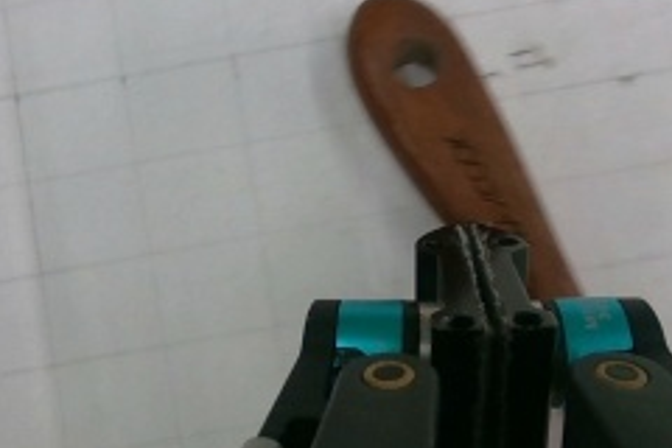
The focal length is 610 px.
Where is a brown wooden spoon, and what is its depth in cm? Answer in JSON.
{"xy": [418, 79], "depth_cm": 12.5}
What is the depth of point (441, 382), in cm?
6.9
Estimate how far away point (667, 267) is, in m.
0.127
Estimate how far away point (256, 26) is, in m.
0.132
